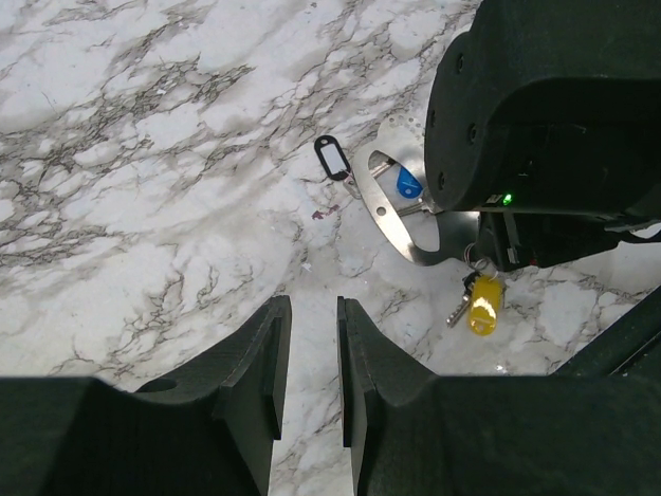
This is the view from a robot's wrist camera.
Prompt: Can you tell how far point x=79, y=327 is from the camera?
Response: 31.6 centimeters

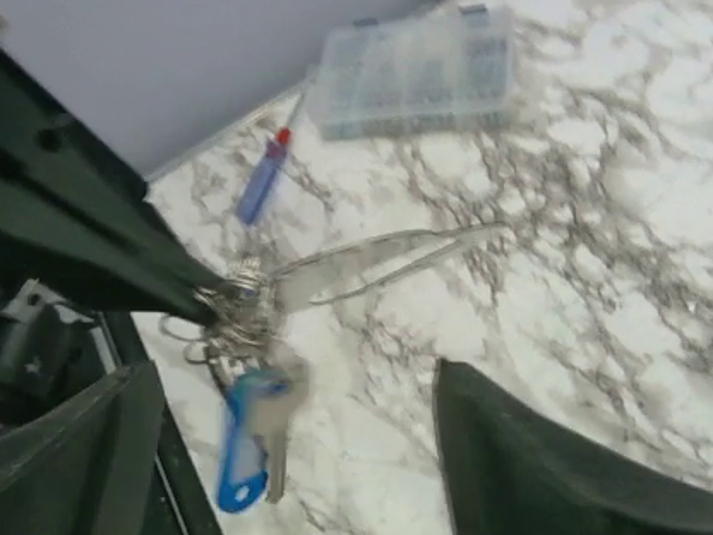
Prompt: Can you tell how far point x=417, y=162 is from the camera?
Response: 67.7 centimeters

